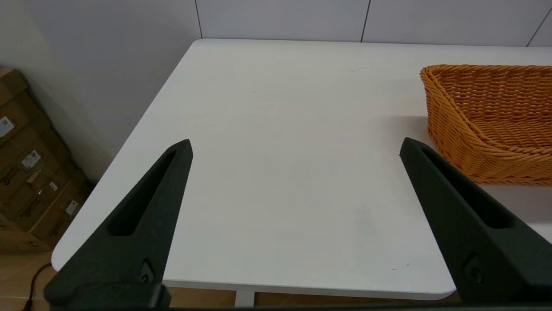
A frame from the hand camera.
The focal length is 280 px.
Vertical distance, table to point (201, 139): 0.000 m
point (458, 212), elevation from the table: 0.203 m
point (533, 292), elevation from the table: 0.210 m
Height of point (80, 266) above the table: 0.210 m
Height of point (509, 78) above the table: 0.078 m
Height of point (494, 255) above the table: 0.208 m
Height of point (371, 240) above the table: 0.000 m
